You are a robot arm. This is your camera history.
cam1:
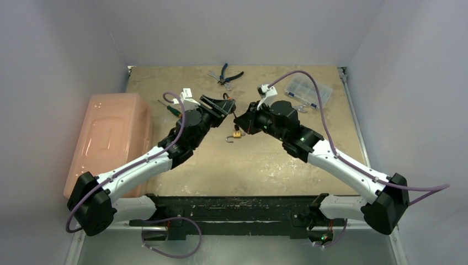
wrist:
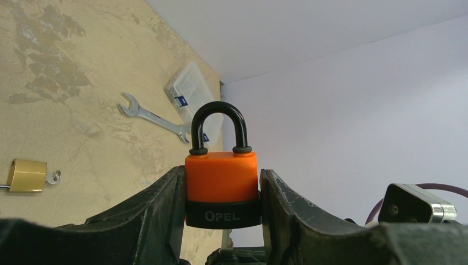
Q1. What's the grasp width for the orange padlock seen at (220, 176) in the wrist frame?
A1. Close to 4.0 cm.

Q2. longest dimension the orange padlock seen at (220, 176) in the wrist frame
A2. Probably 6.8 cm.

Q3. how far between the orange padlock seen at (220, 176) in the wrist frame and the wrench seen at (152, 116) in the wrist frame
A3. Roughly 41.0 cm.

